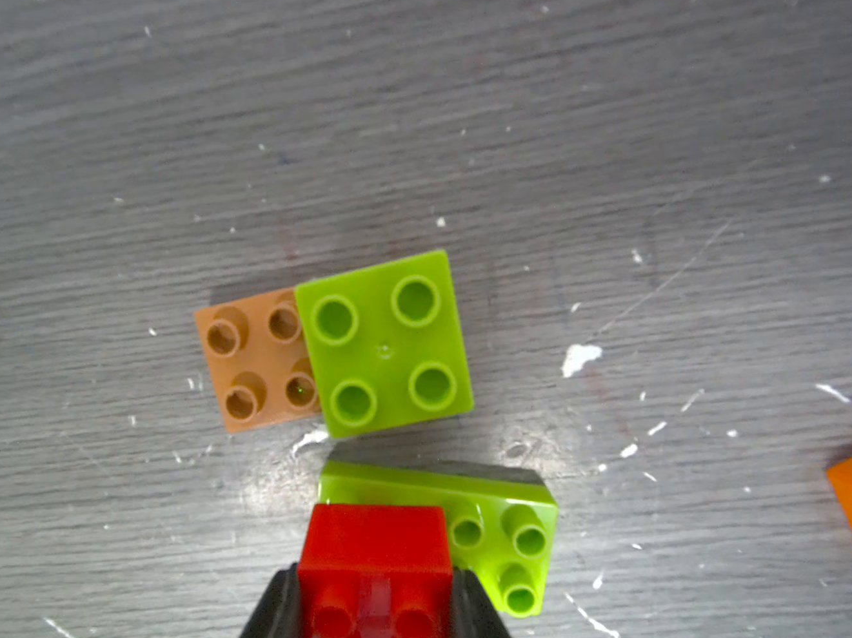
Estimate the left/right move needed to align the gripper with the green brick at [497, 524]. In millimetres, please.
26 millimetres to the right
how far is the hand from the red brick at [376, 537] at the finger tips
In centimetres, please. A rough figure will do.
1 centimetre
